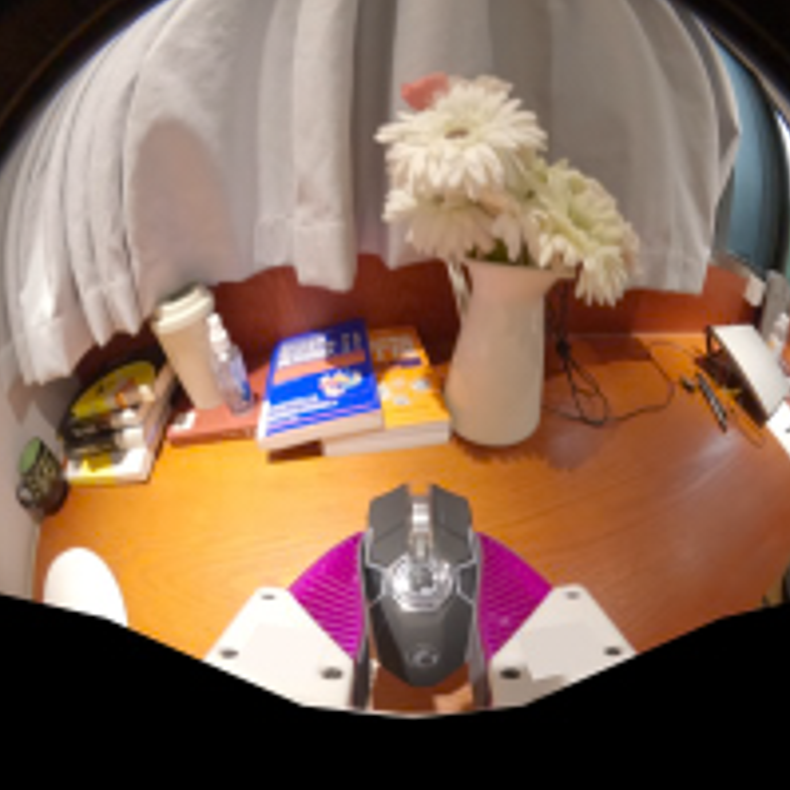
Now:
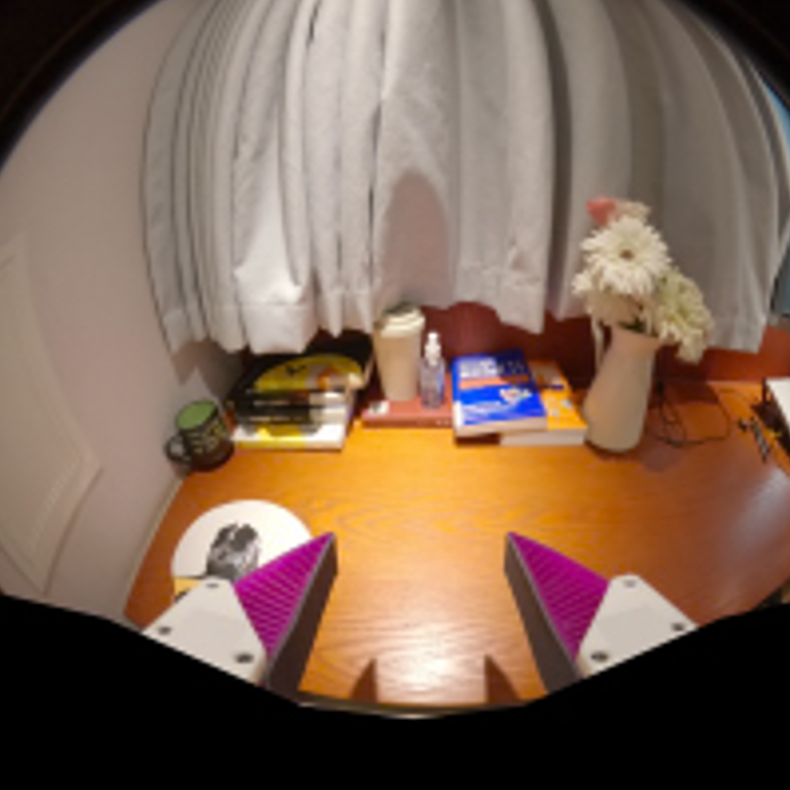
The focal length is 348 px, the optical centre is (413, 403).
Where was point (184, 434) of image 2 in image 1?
[25, 478]
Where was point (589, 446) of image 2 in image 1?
[459, 443]
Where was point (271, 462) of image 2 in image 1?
[93, 501]
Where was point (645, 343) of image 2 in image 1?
[522, 281]
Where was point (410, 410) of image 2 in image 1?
[218, 420]
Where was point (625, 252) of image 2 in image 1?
[455, 131]
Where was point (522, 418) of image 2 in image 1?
[347, 416]
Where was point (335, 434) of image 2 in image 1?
[137, 462]
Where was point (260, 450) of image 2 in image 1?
[85, 487]
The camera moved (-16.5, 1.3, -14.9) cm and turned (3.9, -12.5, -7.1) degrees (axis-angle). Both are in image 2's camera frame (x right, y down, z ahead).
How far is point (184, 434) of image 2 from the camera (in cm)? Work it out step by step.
Same point in image 1: (25, 478)
Lens distortion: too large to triangulate
Depth ≈ 48.0 cm
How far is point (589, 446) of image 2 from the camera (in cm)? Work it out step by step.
Same point in image 1: (459, 443)
Lens distortion: too large to triangulate
Depth ≈ 54.0 cm
